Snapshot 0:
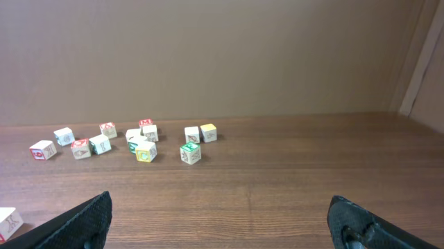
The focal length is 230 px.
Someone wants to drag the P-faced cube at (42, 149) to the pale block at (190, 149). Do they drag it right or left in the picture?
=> right
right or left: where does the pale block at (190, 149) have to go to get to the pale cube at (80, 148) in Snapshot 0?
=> left
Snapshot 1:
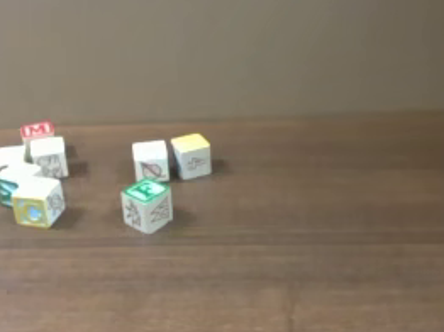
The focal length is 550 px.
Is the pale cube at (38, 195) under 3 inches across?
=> yep
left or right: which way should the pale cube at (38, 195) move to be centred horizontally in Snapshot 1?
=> right
